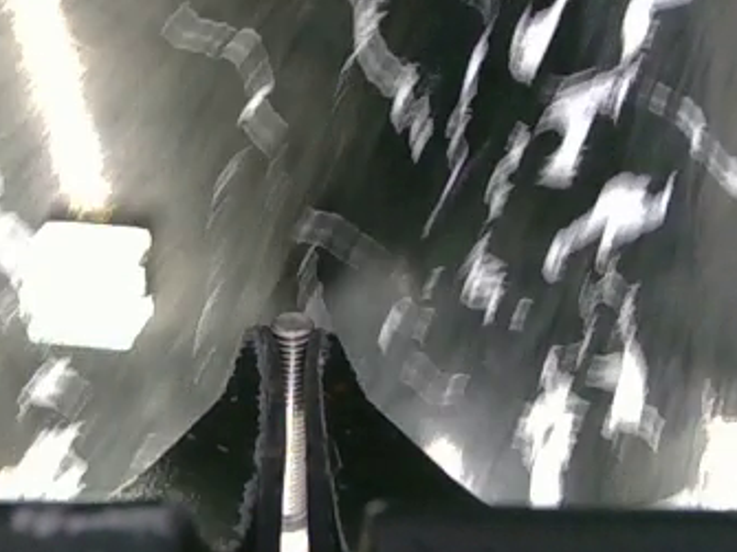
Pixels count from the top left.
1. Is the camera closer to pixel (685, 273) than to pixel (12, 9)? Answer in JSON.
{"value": false}
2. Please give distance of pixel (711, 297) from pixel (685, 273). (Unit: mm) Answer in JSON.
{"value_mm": 8}
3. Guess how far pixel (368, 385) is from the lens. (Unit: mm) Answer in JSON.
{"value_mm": 170}
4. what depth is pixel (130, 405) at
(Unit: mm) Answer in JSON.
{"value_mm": 173}
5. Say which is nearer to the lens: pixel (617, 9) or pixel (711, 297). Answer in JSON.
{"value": "pixel (617, 9)"}
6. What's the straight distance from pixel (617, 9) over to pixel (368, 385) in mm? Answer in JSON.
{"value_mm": 82}
